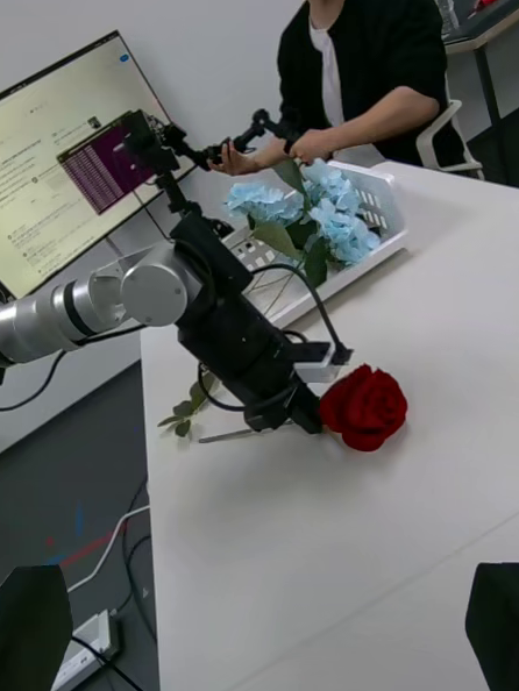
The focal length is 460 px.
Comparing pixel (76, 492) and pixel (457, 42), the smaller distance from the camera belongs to pixel (457, 42).
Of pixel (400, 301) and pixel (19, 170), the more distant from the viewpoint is pixel (19, 170).
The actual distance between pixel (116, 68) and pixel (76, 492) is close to 2.0 m.
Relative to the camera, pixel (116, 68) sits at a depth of 2.0 m.
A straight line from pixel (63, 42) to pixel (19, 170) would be 0.7 m long.
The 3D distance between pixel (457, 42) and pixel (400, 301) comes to 1.5 m.
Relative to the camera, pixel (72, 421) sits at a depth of 2.7 m.
